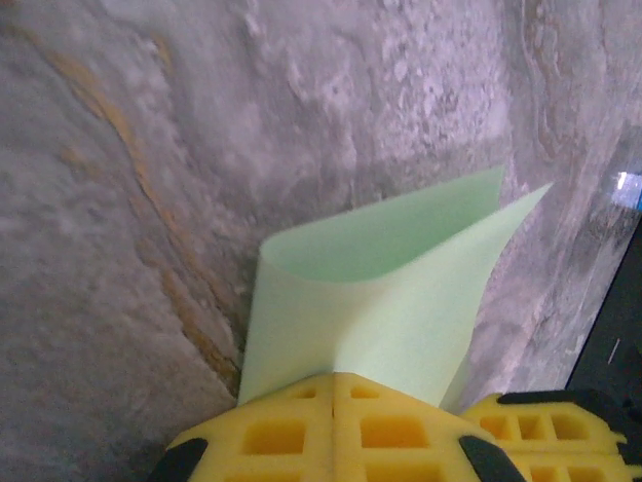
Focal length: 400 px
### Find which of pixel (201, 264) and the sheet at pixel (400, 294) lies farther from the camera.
The sheet at pixel (400, 294)

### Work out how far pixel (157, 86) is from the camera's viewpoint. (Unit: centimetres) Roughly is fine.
About 5 centimetres

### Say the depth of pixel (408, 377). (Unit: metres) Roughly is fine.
About 0.12 metres

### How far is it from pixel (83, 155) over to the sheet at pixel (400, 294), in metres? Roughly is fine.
About 0.07 metres

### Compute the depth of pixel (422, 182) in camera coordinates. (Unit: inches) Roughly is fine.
About 4 inches

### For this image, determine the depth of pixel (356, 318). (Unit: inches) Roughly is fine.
About 3 inches

